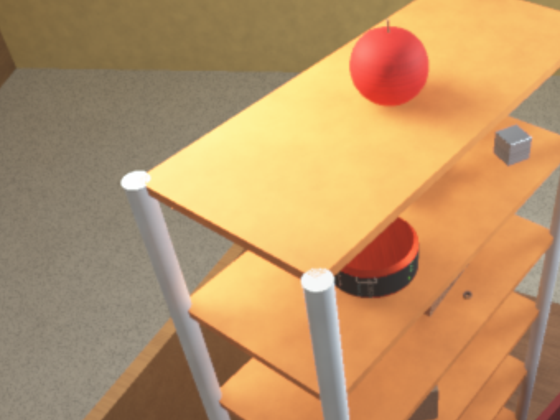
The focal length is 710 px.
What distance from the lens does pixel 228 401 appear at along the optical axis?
72.3cm

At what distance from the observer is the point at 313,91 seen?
61.9cm

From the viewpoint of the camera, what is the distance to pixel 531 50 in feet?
2.084

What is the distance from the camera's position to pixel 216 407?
72.8cm

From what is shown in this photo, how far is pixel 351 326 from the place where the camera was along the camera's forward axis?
59.5 cm

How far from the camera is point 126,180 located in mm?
553

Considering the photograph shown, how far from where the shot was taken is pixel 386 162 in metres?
0.533

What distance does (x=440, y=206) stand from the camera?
69.6 cm

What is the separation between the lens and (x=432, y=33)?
676mm
